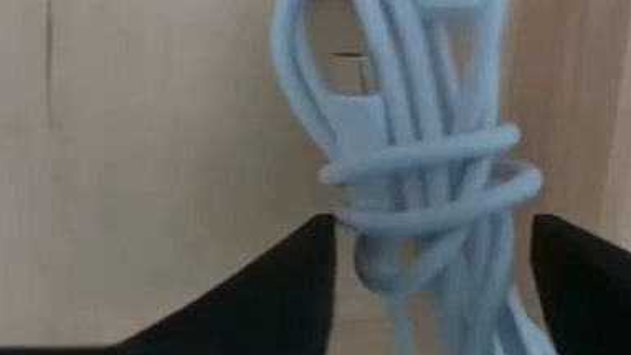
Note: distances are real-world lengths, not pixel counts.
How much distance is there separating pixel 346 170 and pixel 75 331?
0.073m

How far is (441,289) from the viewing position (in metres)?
0.104

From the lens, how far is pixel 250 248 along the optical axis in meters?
0.125

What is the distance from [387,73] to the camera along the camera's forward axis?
0.097 meters

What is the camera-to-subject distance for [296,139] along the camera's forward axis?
4.74 inches

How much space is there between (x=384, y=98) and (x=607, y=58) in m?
0.061

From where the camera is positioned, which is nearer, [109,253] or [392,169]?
[392,169]

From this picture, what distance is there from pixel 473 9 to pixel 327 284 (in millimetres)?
57

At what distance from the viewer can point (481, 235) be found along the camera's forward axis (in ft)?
0.326

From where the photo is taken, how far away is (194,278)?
4.95 inches

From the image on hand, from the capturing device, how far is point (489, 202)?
93mm

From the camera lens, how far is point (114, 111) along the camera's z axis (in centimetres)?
11.9

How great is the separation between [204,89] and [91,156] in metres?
0.027

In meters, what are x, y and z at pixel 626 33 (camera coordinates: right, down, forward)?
(0.074, -0.034, 0.116)

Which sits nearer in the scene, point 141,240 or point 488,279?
point 488,279

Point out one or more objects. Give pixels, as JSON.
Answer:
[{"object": "white coiled cable", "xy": [420, 164]}]

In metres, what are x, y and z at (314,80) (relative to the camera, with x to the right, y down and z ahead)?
(0.000, -0.019, 0.105)
